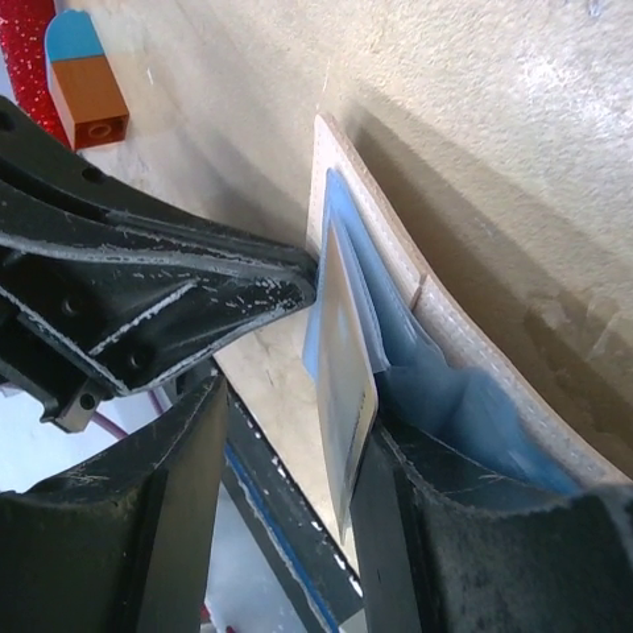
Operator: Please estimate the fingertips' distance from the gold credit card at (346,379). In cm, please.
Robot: 2.1 centimeters from the fingertips.
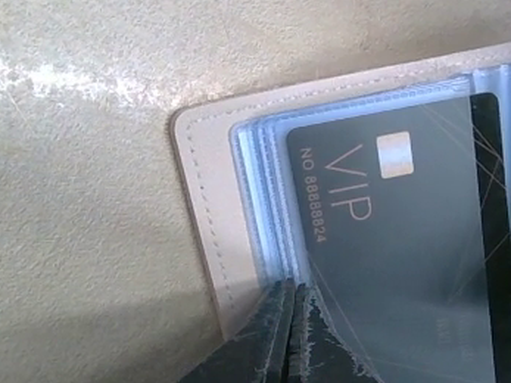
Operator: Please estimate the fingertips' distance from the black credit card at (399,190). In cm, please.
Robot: 3.8 centimeters from the fingertips.
